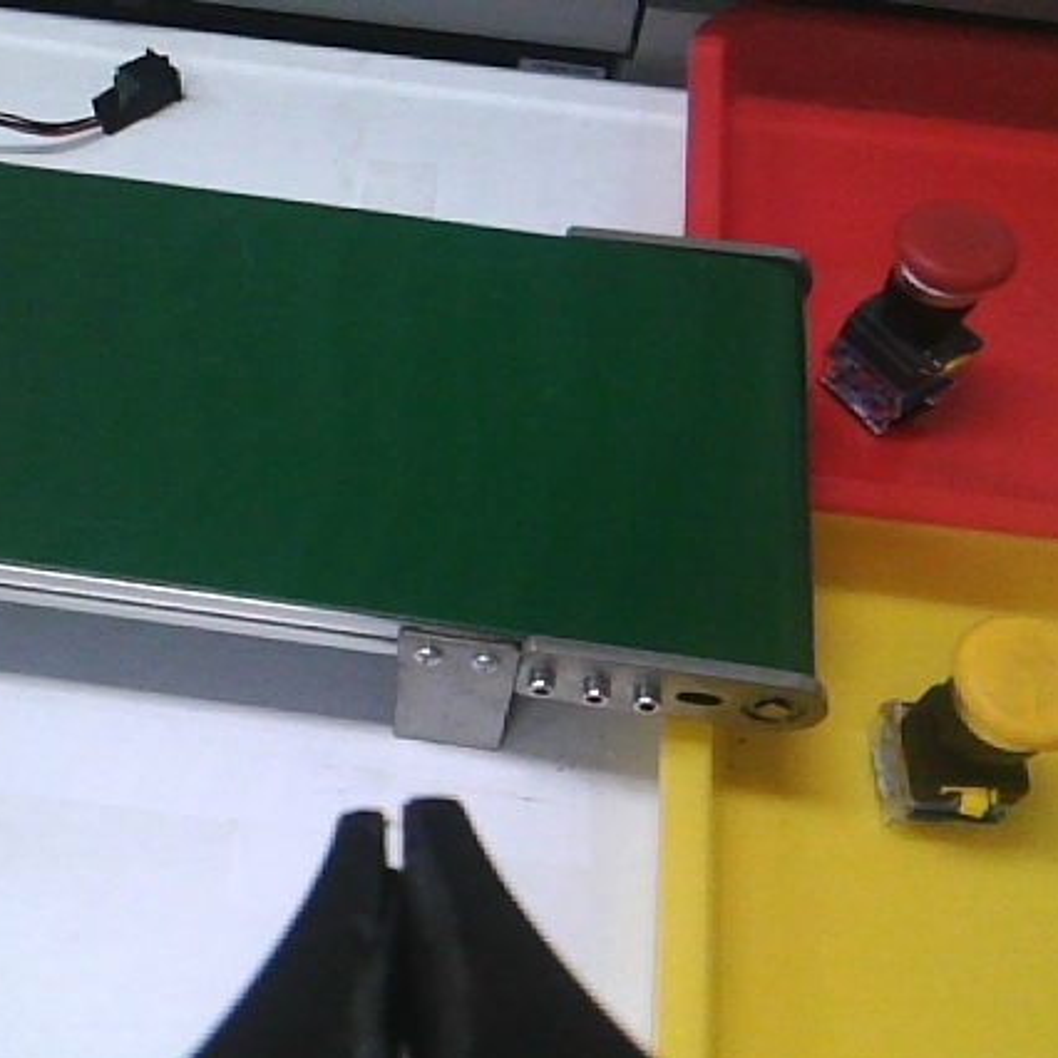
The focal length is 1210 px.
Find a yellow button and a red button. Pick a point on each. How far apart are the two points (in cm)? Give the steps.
Yellow button: pixel (1029, 684), depth ~ 31.1 cm
Red button: pixel (952, 242), depth ~ 38.7 cm
Gap across the image ~ 13.3 cm
Depth gap = 38.7 - 31.1 = 7.6 cm
Straight-line distance = sqrt(gap across the image**2 + depth gap**2) = sqrt(13.3**2 + 7.6**2) = 15.3 cm
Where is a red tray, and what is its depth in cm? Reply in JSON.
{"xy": [830, 117], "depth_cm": 53.3}
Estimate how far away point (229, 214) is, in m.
0.401
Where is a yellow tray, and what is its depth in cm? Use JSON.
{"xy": [920, 1004], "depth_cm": 33.8}
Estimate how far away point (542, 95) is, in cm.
54.3
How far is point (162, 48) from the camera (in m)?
0.560
